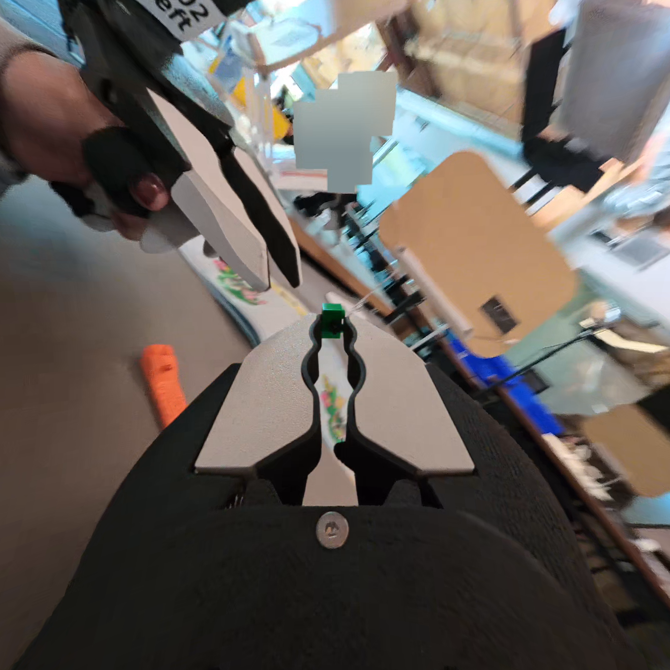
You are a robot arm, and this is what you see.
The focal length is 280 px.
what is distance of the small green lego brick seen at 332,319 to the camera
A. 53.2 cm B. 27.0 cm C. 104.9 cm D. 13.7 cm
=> D.
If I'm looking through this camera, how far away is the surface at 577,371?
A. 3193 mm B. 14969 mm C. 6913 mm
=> A.
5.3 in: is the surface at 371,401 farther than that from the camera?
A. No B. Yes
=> A.
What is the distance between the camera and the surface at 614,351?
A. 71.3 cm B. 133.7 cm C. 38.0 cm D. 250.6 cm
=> B.
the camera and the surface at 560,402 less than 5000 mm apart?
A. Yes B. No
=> A.
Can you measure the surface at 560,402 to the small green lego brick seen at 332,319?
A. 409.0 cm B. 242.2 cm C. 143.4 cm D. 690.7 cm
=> A.
